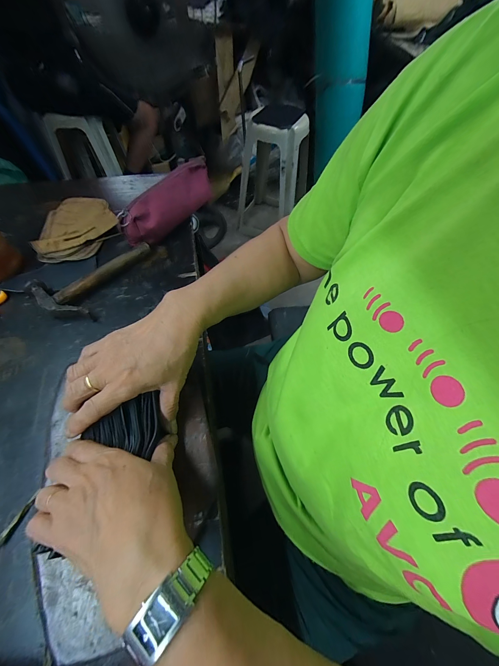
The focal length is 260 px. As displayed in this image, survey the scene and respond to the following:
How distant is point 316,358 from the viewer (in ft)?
0.746

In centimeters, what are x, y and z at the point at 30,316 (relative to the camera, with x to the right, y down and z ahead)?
(-33.7, -2.5, 40.5)

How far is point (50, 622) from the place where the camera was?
211mm

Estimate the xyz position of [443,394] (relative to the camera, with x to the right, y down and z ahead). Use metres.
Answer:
(0.116, 0.037, 0.157)

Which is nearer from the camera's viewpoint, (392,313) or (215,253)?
(392,313)

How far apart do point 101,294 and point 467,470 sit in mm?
470

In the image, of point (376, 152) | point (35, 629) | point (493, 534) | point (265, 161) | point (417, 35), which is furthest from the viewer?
point (265, 161)

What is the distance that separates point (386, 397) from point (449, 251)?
0.103m

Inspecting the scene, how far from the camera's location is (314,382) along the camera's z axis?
0.756ft

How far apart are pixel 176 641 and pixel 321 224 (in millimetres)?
324

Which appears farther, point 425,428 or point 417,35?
point 417,35

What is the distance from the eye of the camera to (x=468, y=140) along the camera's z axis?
14.6 cm

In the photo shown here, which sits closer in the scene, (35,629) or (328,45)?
(35,629)

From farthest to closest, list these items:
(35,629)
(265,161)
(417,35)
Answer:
(265,161)
(417,35)
(35,629)

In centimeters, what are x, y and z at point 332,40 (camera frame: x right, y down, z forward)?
(35.2, -123.3, 112.7)

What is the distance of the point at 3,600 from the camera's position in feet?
0.771

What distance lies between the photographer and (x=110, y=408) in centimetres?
24.9

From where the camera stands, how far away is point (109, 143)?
5.013ft

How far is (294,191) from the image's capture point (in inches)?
52.63

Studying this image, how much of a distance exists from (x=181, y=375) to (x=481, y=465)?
23.5 cm

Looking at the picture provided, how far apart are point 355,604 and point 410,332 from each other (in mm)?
346

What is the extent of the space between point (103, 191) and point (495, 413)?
72.4 centimetres

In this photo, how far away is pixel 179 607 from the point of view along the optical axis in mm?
139
